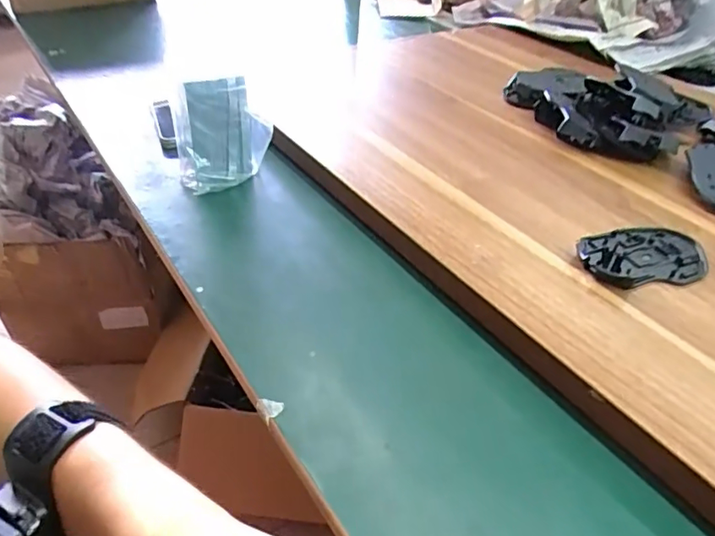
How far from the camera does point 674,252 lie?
481 millimetres

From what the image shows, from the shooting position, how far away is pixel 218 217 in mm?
557

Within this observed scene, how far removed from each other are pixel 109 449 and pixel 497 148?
507 millimetres

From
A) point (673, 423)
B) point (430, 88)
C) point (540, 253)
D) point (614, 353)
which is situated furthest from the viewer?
point (430, 88)

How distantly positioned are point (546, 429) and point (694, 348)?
12.1 centimetres

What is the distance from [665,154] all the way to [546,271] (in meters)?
0.283

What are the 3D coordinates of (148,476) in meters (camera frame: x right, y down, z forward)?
(-0.091, 0.091, 0.235)

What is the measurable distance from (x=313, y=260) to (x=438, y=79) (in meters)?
0.429

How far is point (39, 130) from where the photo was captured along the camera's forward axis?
1029mm

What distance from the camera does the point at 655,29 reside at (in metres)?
0.965

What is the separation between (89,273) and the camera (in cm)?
110.3

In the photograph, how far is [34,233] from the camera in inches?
40.33

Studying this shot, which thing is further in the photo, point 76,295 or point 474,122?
point 76,295

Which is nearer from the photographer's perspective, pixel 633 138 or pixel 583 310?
pixel 583 310

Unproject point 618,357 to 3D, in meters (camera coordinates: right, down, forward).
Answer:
(0.179, 0.062, 0.386)

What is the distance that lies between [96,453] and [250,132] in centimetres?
41.3

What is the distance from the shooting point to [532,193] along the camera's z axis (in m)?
0.564

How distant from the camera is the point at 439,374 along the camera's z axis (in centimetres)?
42.8

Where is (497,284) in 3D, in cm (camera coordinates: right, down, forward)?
(10.9, 1.3, 43.6)

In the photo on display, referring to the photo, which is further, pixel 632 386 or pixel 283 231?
pixel 283 231

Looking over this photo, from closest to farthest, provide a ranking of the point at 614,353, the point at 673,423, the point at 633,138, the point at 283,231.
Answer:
the point at 673,423, the point at 614,353, the point at 283,231, the point at 633,138

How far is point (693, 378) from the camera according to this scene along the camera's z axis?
1.228 ft

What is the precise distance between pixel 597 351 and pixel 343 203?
0.273m
